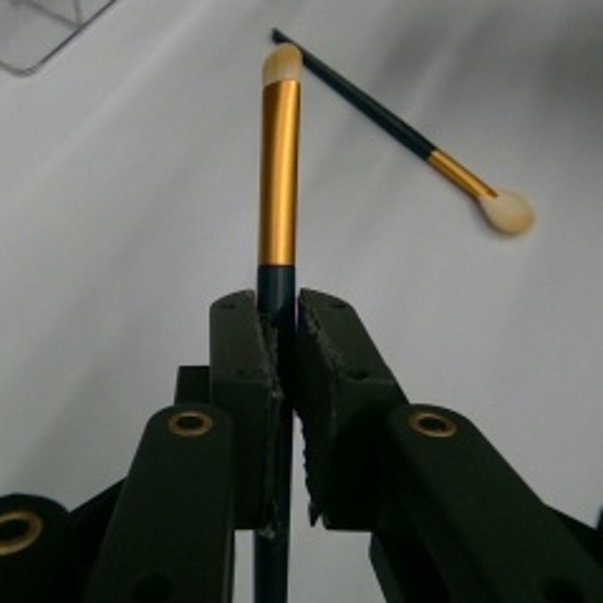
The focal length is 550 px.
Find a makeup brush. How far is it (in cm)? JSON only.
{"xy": [505, 208], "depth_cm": 24.7}
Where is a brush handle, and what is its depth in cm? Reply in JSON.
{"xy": [369, 107], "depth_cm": 27.0}
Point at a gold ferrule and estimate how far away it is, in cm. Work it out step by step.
Pixel: (278, 92)
Edges: (276, 264), (281, 82)
Apparent size = √((281 − 276)² + (264 − 82)²) = 182 px
True size ≈ 3.0 cm
Depth = focal length × true size / apparent size = 550 × 3.0 / 182 = 9.1 cm
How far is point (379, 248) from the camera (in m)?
0.241
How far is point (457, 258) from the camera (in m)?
0.242
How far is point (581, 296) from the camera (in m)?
0.240
